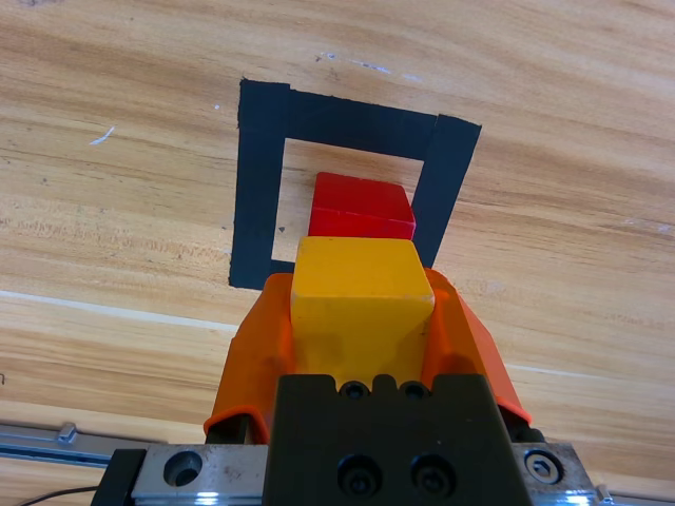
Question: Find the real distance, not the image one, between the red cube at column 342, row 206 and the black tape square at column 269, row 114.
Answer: The real-world distance between the red cube at column 342, row 206 and the black tape square at column 269, row 114 is approximately 54 mm.

